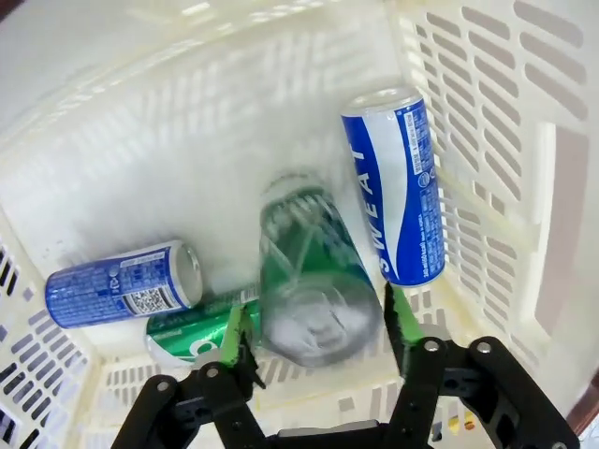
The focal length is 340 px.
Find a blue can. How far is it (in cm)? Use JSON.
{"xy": [396, 186], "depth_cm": 20.2}
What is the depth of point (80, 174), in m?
0.22
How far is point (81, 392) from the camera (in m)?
0.26
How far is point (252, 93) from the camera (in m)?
0.20
